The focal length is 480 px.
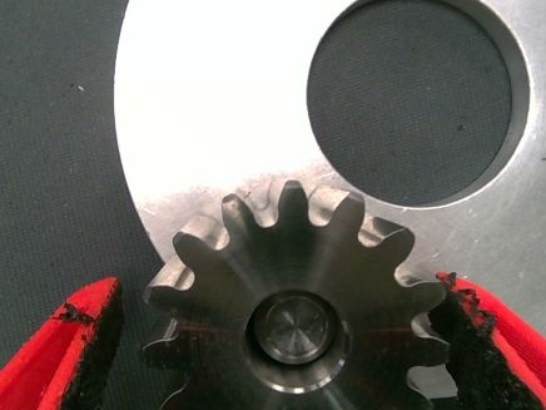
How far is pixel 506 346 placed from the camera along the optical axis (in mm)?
80

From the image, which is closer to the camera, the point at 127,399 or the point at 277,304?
the point at 277,304

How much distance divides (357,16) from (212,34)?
0.119ft

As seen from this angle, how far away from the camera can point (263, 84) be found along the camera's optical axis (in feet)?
0.36

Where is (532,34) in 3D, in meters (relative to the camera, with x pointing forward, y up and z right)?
(0.113, 0.040, 0.061)

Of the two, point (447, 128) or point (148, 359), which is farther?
point (447, 128)

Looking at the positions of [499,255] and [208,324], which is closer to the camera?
[208,324]

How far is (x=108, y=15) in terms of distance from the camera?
0.11 metres

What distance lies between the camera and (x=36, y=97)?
4.44 inches

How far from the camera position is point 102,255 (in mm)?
117

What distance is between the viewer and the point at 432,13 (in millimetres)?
118

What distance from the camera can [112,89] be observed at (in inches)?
4.46

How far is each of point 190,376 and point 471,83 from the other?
0.09 meters

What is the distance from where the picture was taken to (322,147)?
118 millimetres

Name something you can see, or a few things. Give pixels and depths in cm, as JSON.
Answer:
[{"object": "larger gear", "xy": [293, 336], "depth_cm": 8.3}]

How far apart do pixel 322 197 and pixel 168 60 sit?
5.2 centimetres

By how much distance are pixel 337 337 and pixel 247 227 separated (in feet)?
0.08

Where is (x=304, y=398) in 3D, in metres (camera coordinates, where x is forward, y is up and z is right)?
(0.083, -0.032, 0.005)
